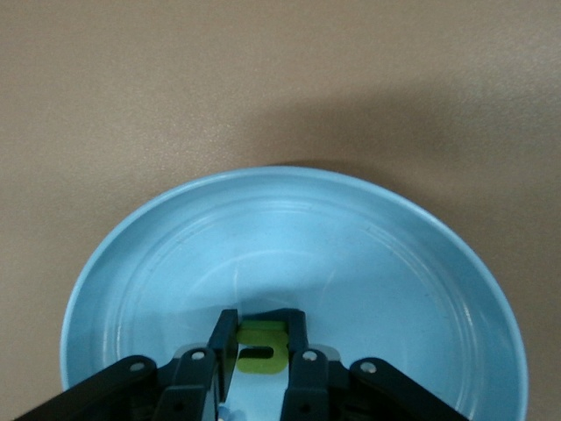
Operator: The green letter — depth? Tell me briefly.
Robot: From the lens, the green letter is about 15.1 centimeters away.
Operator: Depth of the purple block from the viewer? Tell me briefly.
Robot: I don't see the purple block anywhere in the frame.
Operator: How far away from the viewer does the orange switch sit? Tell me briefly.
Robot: The camera can't see the orange switch from here.
